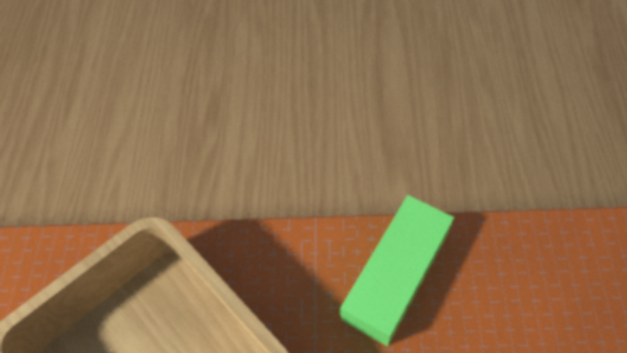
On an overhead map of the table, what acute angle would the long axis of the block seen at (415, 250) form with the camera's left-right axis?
58°

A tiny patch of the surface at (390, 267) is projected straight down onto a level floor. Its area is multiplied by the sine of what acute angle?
90°

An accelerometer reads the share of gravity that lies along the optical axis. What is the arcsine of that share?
59°

